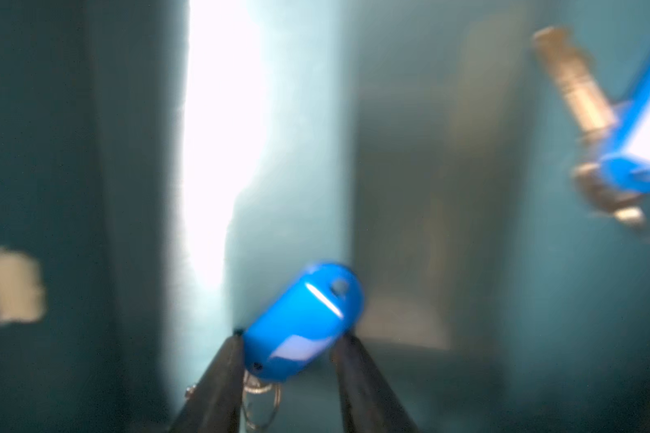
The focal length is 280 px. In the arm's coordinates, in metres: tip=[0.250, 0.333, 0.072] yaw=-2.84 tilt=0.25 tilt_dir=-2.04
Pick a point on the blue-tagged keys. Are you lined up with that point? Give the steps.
Blue-tagged keys: pixel (301, 316)
Going straight down, the gripper lands at: (291, 348)
Offset right in the picture ~ 0.002 m
Offset up in the picture ~ 0.018 m
Picture right, in the arm's axes = (cos(yaw), sin(yaw)) = (cos(-2.84), sin(-2.84)) = (-0.955, -0.297)
Picture up, in the arm's axes = (-sin(yaw), cos(yaw)) = (0.297, -0.955)
Move = offset right * picture right + offset up * picture up = 0.002 * (-0.955, -0.297) + 0.018 * (0.297, -0.955) = (0.003, -0.018) m
New position = tip + move = (0.250, 0.333) + (0.003, -0.018) = (0.253, 0.315) m
Length of the move = sqrt(0.003**2 + (-0.018)**2) = 0.018 m
Lined up (within 0.02 m)? 0.018 < 0.02, so yes
